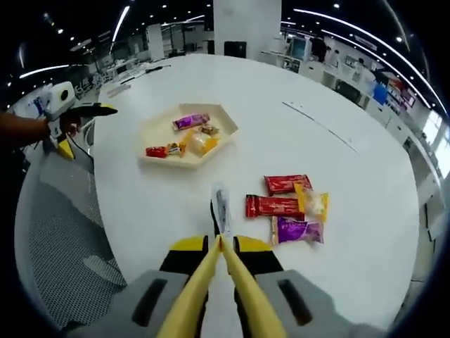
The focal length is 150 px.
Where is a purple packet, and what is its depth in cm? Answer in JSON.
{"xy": [190, 122], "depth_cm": 31.8}
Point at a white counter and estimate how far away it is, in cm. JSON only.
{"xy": [337, 169], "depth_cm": 25.5}
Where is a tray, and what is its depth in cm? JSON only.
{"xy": [159, 136], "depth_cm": 31.1}
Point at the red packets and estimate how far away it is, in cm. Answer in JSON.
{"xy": [275, 205], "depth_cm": 19.8}
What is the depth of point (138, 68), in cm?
100.6
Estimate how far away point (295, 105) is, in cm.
42.3
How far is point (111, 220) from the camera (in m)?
0.190
